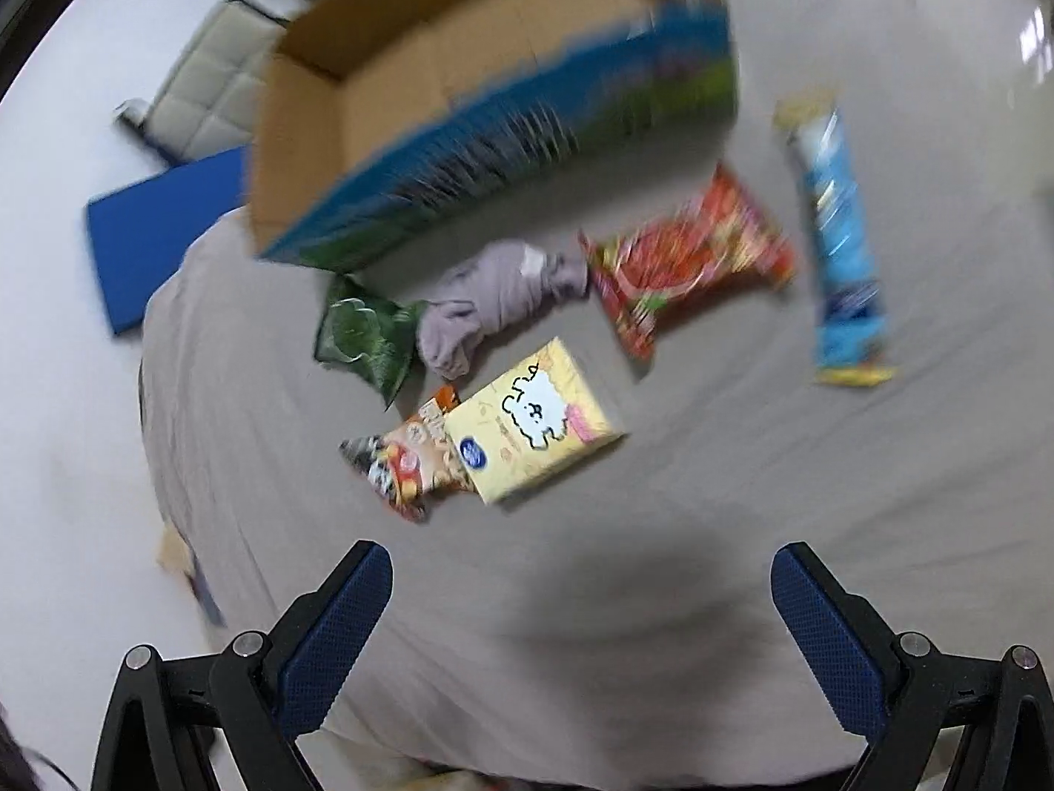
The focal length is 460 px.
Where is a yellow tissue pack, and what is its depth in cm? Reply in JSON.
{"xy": [537, 421], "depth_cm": 29.1}
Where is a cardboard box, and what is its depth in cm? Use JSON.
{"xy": [503, 46], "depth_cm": 30.5}
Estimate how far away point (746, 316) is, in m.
0.270
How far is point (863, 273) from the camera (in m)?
0.242
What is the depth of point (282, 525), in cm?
44.0
